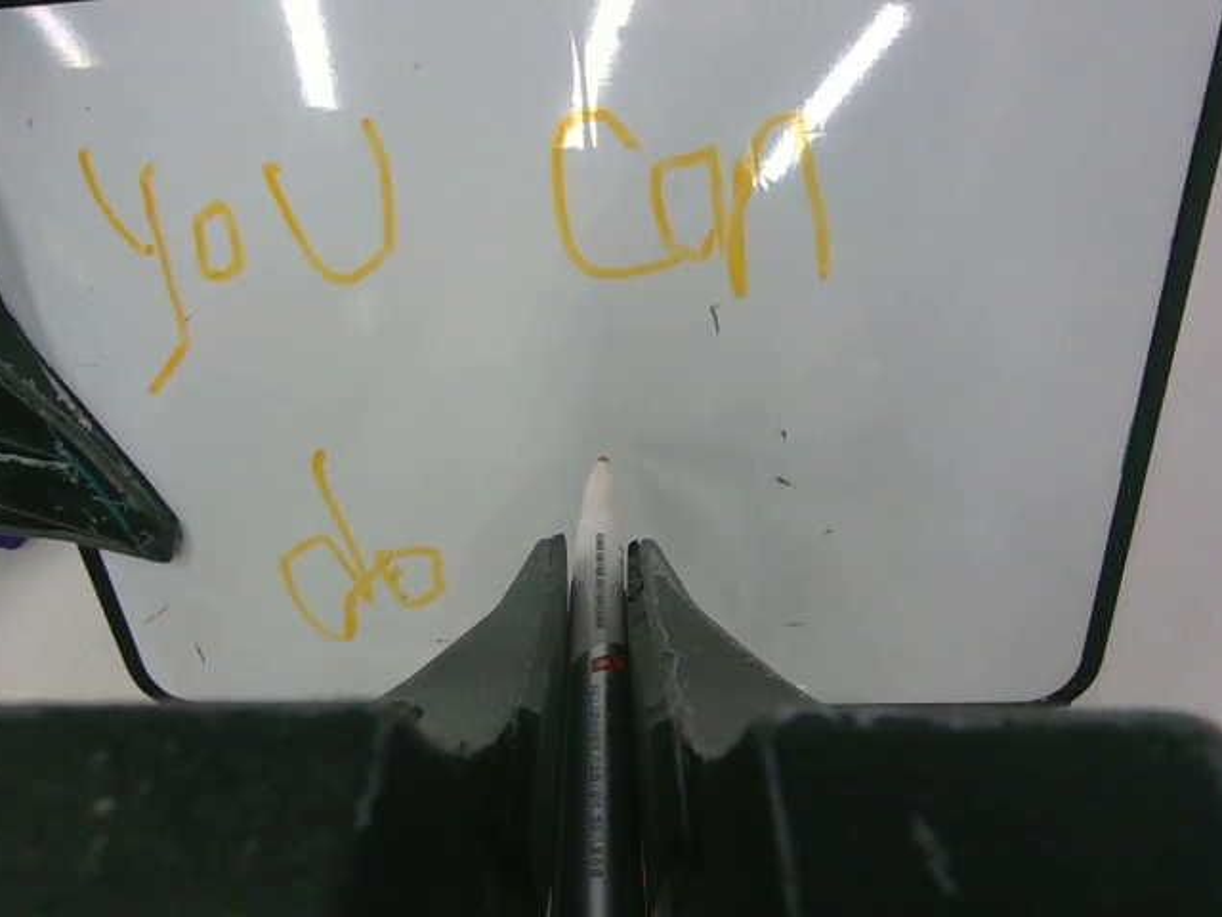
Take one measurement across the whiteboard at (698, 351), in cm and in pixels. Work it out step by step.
Actual size ≈ 30.1 cm
Endpoints: (41, 351), (1146, 351)
Size in the image = 1146 - 41 = 1105 px
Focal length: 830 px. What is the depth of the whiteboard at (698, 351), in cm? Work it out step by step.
Distance = focal length * actual size / size in the image = 830 * 30.1 / 1105 = 22.6 cm
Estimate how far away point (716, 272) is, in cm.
21.1
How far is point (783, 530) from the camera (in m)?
0.241
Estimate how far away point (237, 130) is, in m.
0.204
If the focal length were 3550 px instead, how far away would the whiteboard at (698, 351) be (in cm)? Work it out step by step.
Distance = focal length * actual size / size in the image = 3550 * 30.1 / 1105 = 96.7 cm
